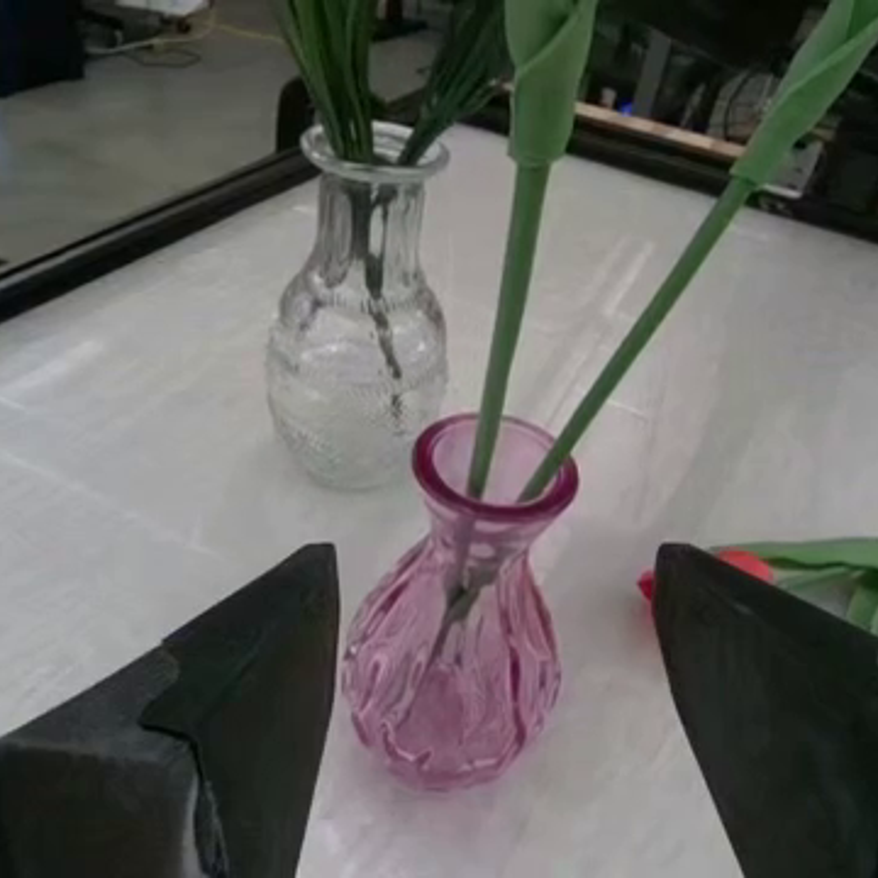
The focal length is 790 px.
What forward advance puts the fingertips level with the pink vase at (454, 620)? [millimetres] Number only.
69
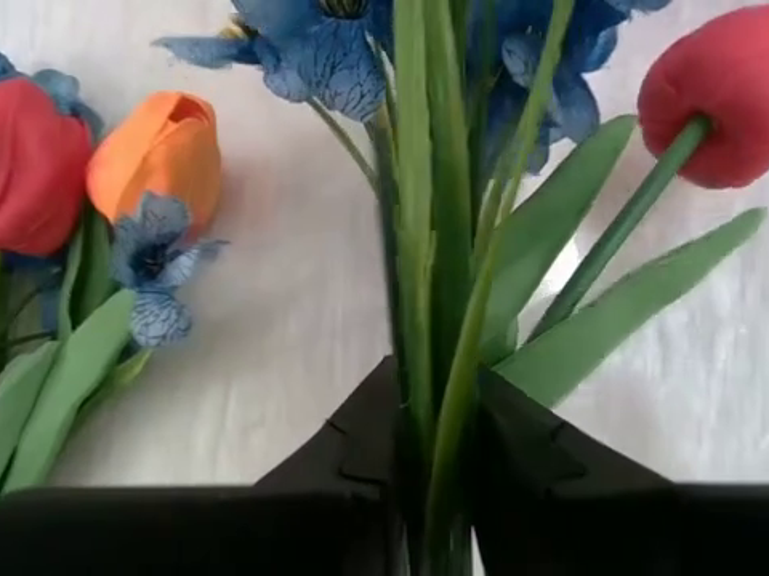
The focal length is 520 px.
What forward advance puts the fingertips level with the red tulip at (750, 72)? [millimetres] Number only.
17
